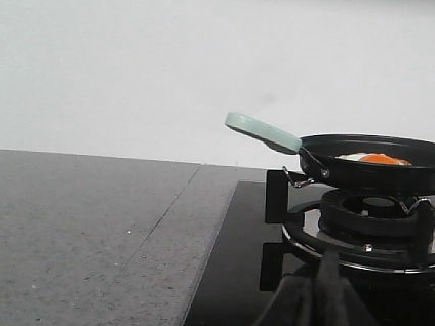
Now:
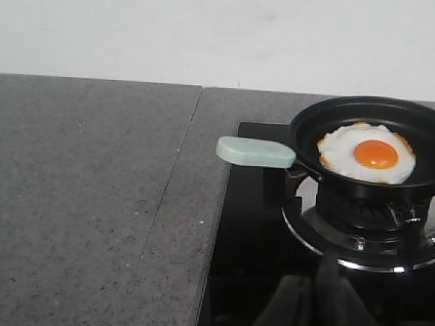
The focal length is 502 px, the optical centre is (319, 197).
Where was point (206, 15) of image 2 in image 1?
[211, 96]
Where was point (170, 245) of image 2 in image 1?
[164, 252]
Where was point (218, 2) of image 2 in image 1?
[222, 84]
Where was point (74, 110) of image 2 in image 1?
[73, 171]
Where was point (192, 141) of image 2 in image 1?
[190, 192]
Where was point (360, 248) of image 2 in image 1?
[367, 251]
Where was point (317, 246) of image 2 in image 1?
[318, 250]
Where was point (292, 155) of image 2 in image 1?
[299, 141]
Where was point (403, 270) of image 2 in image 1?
[415, 271]
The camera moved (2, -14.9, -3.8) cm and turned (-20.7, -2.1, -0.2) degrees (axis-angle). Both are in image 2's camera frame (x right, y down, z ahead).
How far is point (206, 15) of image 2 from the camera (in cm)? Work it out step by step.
In image 1: (211, 96)
Lens distortion: small
Without the rotation = (211, 96) rotated by (20.7, 2.1, 0.2) degrees = (216, -116)
Shift in y = -116 - 15 = -131 px
Pixels from centre = -116 - 197 = -313 px
Depth = (focal length * move down - pixels from centre * move ahead) / shift = (502 * (-14.9) - (-313) * (-3.8)) / (-131) = (-7479.8 - 1189.4) / (-131) = -8669.2 / (-131) = 66.2 cm
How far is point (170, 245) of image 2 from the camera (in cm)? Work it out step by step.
In image 1: (164, 252)
Lens distortion: small
Without the rotation = (164, 252) rotated by (20.7, 2.1, 0.2) degrees = (180, 68)
Shift in y = 68 - 245 = -177 px
Pixels from centre = 68 - 197 = -129 px
Depth = (focal length * move down - pixels from centre * move ahead) / shift = (502 * (-14.9) - (-129) * (-3.8)) / (-177) = (-7479.8 - 490.2) / (-177) = -7970 / (-177) = 45.0 cm
